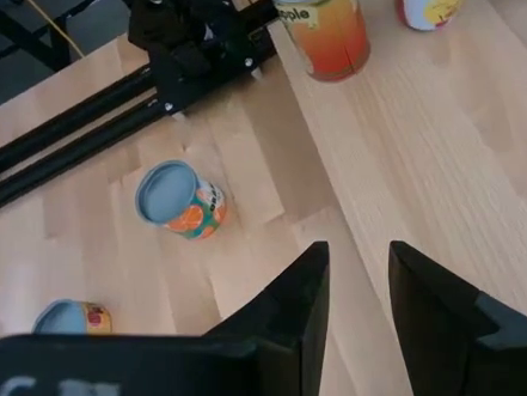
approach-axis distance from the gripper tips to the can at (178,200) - 23.2 centimeters
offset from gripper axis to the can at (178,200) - left by 14.2 centimeters / down by 7.6 centimeters
